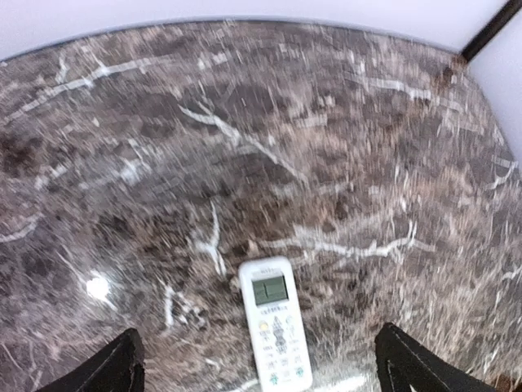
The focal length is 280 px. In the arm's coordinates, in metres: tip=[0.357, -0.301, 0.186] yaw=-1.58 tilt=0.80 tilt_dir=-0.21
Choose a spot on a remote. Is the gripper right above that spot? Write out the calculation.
Remote: at (267, 282)
Spot straight below the gripper: (225, 317)
Offset right in the image ≈ 0.036 m
Offset up in the image ≈ 0.033 m
Image right, in the arm's axes = (cos(yaw), sin(yaw)) = (cos(-1.58), sin(-1.58)) = (-0.009, -1.000)
Image up, in the arm's axes = (-sin(yaw), cos(yaw)) = (1.000, -0.009)
Move = offset right × image right + offset up × image up = 0.036 × (-0.009, -1.000) + 0.033 × (1.000, -0.009) = (0.033, -0.036) m
Target = tip + move = (0.357, -0.301) + (0.033, -0.036) = (0.390, -0.337) m
Length of the move = √(0.033² + (-0.036)²) = 0.049 m
Lined up (within 0.02 m)? 0.049 ≥ 0.02, so no
